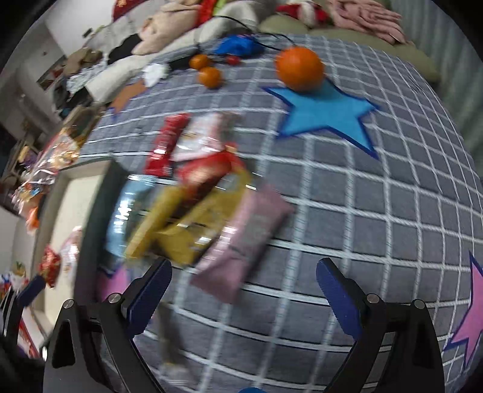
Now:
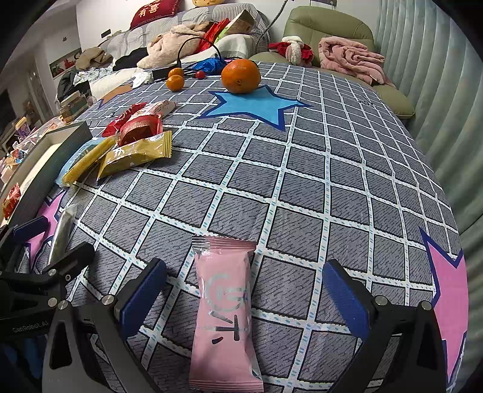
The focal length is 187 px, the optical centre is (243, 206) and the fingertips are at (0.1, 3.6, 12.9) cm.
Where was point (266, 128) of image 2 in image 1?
[362, 157]
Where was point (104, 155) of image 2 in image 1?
[177, 216]
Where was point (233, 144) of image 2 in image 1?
[338, 187]
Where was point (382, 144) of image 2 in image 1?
[446, 157]
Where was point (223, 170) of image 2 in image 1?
[341, 229]
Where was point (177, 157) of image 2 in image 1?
[286, 213]
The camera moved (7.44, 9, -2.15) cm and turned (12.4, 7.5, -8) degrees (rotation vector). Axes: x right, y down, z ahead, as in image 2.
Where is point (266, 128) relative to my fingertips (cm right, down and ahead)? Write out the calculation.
Same point in image 1: (362, 157)
Lens distortion: noticeable, but triangulation still works here
Corrected for the turn = (362, 157) rotated by (-12.4, -7.5, 8) degrees = (330, 214)
Disparity in y = 214 - 128 = 86 px
Pixels from centre = 214 - 206 = 8 px
Depth = (focal length * move down - pixels from centre * move ahead) / disparity = (187 * 9 - 8 * (-2.15)) / 86 = (1683 - (-17.2)) / 86 = 1700.2 / 86 = 19.8 cm
Right of the camera ≈ 2.6 cm
Down from the camera ≈ -8.8 cm
Offset = (right, down, depth) - fingertips = (2.6, -8.8, 19.8) - (0.1, 3.6, 12.9) = (2.5, -12.4, 6.9) cm
If I closed now, would that point be between the fingertips? no
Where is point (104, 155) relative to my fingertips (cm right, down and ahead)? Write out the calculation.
Same point in image 1: (177, 216)
Lens distortion: too large to triangulate
Depth ≈ 16.3 cm
Right of the camera ≈ -15.9 cm
Down from the camera ≈ -5.9 cm
Offset = (right, down, depth) - fingertips = (-15.9, -5.9, 16.3) - (0.1, 3.6, 12.9) = (-16.0, -9.5, 3.4) cm
If I closed now, would that point be between the fingertips? no
